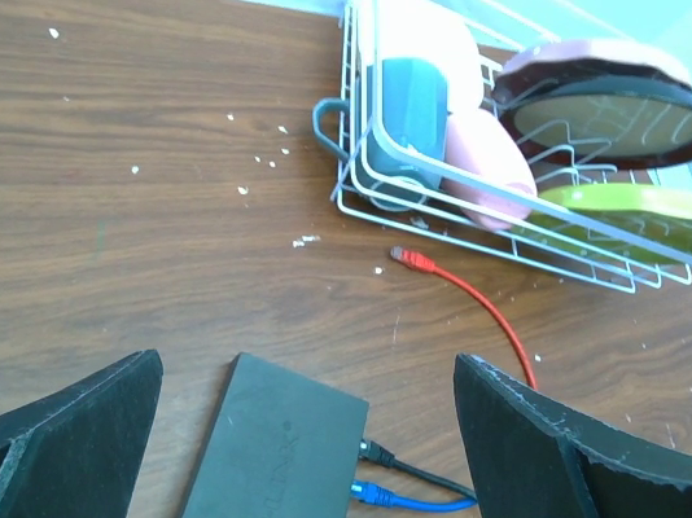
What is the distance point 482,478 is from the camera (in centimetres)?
11.9

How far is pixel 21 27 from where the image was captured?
391mm

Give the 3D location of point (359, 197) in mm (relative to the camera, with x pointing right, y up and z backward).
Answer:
(12, 56, -470)

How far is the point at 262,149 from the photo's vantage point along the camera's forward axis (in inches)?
17.52

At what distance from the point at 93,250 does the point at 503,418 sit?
31.4cm

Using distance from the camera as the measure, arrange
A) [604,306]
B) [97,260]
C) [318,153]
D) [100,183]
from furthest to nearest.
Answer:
[604,306]
[318,153]
[100,183]
[97,260]

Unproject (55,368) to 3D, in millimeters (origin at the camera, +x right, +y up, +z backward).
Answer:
(-177, -67, -299)

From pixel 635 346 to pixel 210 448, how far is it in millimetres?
483

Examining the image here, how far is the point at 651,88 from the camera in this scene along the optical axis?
0.43 meters

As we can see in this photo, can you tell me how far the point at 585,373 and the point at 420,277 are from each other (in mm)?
203

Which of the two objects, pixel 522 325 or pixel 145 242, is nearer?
pixel 145 242

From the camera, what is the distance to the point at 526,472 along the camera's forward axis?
9.4 centimetres

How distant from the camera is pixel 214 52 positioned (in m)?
0.47

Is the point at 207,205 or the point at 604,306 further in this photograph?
the point at 604,306

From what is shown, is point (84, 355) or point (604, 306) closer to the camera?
point (84, 355)

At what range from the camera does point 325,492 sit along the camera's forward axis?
314 millimetres

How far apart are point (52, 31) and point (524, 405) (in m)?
0.46

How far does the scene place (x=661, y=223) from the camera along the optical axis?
0.39 meters

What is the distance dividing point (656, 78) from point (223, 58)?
38.7 centimetres

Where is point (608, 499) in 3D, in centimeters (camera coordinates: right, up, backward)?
(3.6, -3.3, -6.8)

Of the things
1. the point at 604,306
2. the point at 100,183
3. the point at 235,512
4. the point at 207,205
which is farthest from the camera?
the point at 604,306

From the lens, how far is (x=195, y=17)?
478 millimetres

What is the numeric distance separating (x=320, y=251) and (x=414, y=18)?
26.8 centimetres
